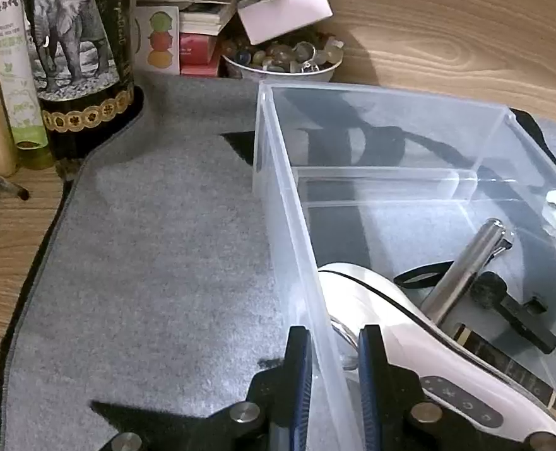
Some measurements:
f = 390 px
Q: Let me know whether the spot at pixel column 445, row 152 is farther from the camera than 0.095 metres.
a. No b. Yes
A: b. Yes
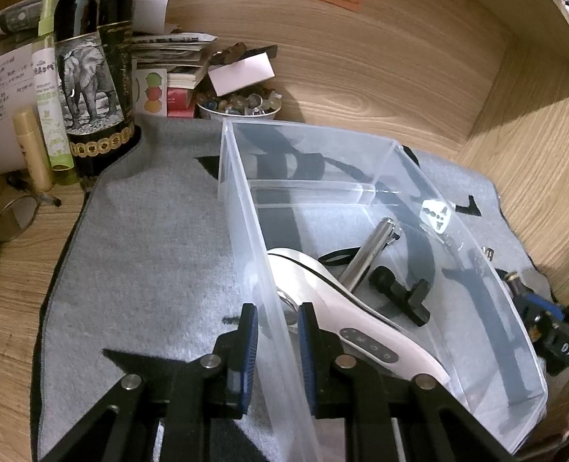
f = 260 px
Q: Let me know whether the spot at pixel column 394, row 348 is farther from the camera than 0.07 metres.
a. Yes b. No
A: a. Yes
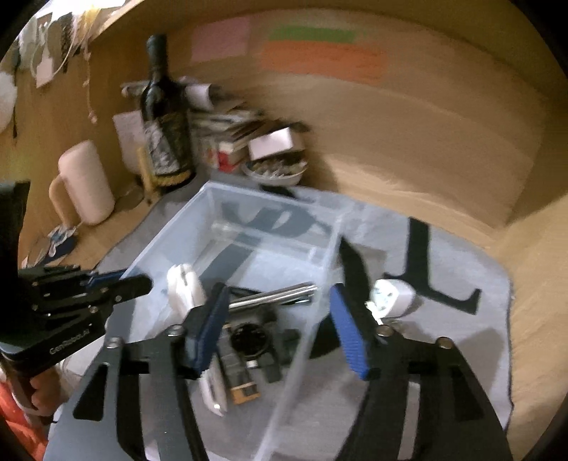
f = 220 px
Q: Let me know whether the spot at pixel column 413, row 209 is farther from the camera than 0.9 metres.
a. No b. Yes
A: a. No
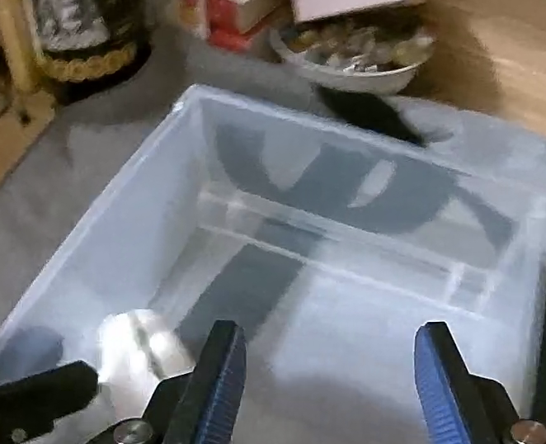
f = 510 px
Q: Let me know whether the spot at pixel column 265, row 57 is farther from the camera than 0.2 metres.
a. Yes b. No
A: a. Yes
